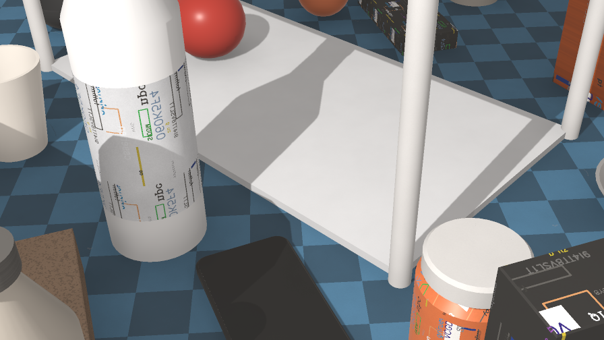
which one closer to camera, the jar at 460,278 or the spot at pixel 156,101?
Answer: the jar at 460,278
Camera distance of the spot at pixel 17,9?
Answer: about 933 millimeters
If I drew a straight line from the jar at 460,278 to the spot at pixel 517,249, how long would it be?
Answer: about 39 millimeters
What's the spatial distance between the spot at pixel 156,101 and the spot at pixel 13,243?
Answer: about 200 millimeters
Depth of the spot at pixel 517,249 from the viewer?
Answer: about 375 millimeters
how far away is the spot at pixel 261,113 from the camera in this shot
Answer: about 700 millimeters
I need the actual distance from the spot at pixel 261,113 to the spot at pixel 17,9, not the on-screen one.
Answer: about 431 millimeters
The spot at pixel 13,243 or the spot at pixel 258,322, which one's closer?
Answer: the spot at pixel 13,243
